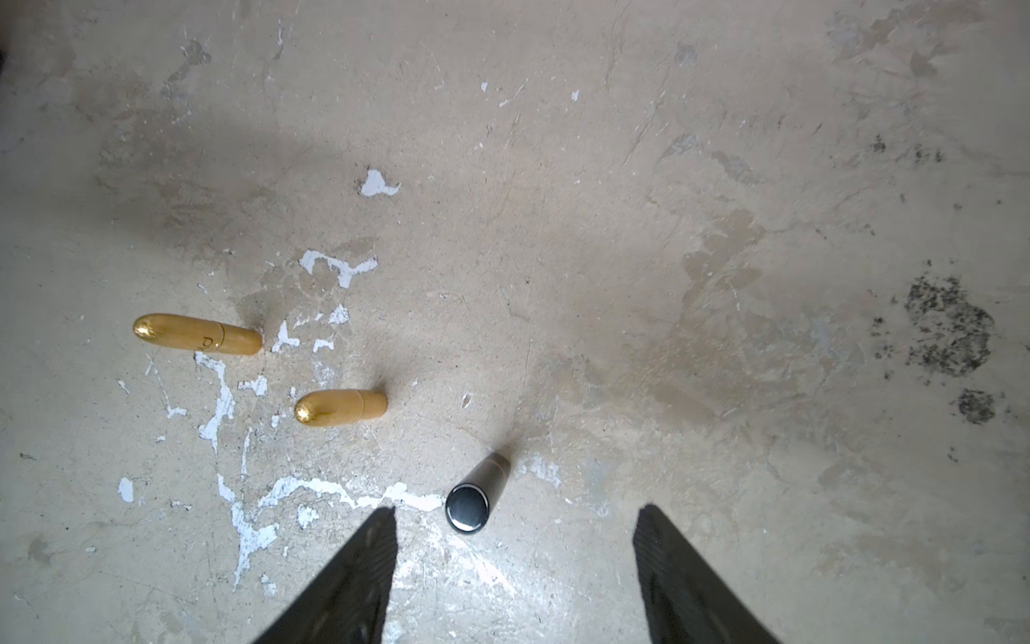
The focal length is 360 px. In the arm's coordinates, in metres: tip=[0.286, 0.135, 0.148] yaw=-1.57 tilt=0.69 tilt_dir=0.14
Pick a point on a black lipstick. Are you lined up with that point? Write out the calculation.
Black lipstick: pixel (476, 493)
Going straight down, the gripper lands at: (539, 457)
Error right in the image ~ -0.024 m
Error up in the image ~ -0.006 m
Image right, in the arm's axes = (cos(yaw), sin(yaw)) = (cos(-1.57), sin(-1.57)) = (0.001, -1.000)
Image up, in the arm's axes = (-sin(yaw), cos(yaw)) = (1.000, 0.001)
Move = error right * image right + error up * image up = -0.024 * (0.001, -1.000) + (-0.006) * (1.000, 0.001) = (-0.006, 0.024) m
Goal = tip + move = (0.286, 0.135) + (-0.006, 0.024) = (0.280, 0.159) m
Distance to move = sqrt((-0.006)**2 + 0.024**2) = 0.025 m
Lined up (within 0.02 m)? 0.025 >= 0.02, so no
